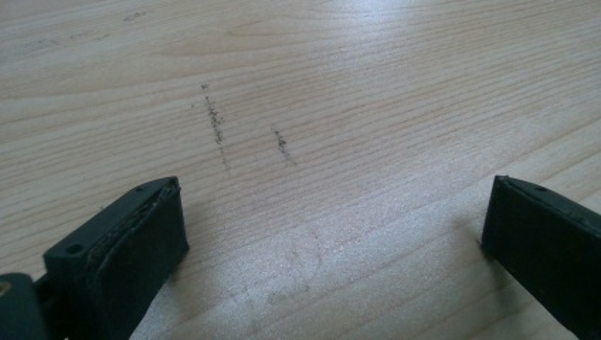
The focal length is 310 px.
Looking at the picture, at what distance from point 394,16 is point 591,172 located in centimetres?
10.0

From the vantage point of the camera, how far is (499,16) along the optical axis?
14.3cm

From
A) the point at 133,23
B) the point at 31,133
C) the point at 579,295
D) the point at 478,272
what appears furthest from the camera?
the point at 133,23

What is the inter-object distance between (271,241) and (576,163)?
0.360 ft

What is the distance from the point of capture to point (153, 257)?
71 millimetres

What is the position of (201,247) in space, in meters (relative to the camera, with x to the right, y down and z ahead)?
(-0.031, 0.024, 0.097)

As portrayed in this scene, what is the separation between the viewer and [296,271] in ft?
0.30

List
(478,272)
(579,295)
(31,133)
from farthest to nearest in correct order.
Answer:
(31,133) > (478,272) > (579,295)

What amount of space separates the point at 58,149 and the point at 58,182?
0.047 feet

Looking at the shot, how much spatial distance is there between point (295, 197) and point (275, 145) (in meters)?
0.02

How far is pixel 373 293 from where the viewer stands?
9.0 cm

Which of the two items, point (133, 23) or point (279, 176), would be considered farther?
point (133, 23)

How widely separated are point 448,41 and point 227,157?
0.358 ft

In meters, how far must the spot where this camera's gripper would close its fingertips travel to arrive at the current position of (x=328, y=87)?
0.04

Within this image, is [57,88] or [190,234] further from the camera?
[57,88]

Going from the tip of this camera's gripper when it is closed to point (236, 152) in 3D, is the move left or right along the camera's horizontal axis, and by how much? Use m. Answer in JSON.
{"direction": "left", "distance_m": 0.033}

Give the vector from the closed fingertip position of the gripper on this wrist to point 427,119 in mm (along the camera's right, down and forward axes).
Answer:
(39, -27, 4)

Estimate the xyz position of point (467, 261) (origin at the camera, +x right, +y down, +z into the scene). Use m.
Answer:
(0.051, 0.028, 0.093)

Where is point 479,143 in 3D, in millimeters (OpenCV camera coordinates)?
(66, -10, 112)

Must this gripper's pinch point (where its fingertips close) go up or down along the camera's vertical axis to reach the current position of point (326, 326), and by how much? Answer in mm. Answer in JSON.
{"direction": "down", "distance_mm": 36}

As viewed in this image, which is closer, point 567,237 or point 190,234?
point 567,237

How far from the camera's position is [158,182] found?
7.9 centimetres

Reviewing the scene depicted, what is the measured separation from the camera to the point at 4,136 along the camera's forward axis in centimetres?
11.7

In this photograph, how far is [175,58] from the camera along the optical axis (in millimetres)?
134

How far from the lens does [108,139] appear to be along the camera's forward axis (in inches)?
4.55

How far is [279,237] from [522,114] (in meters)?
0.10

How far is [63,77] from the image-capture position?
13.0cm
